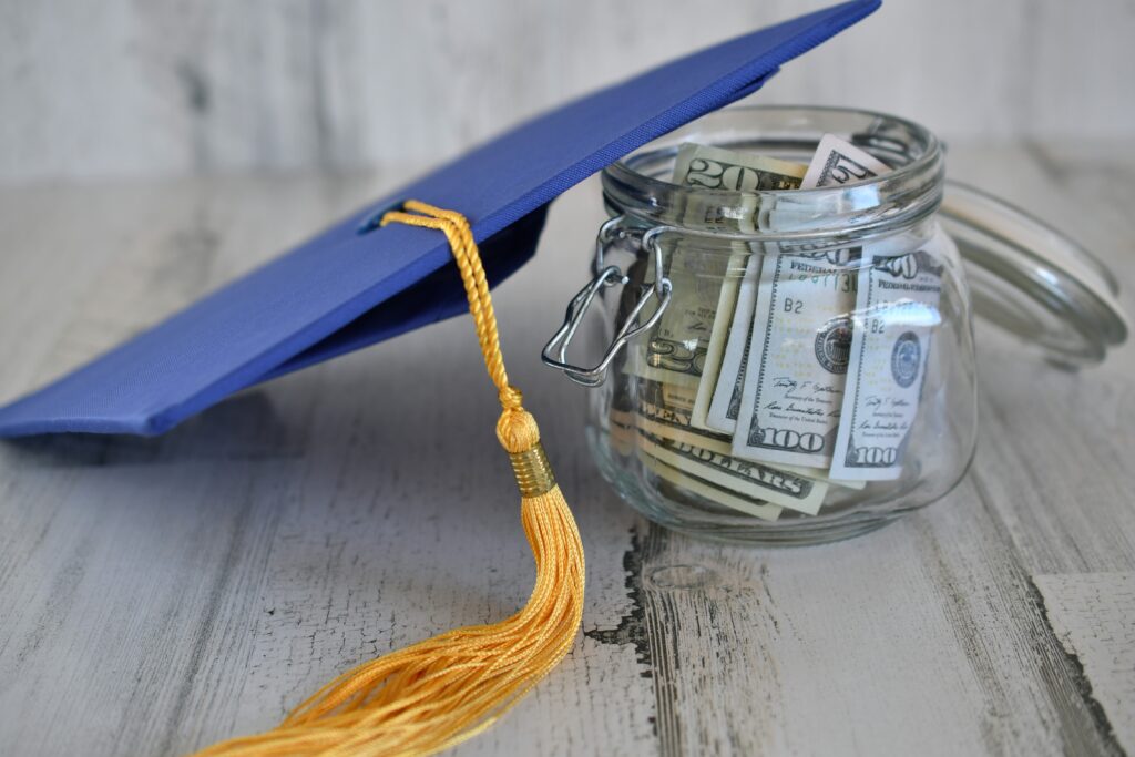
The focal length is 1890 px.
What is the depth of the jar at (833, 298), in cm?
54.1
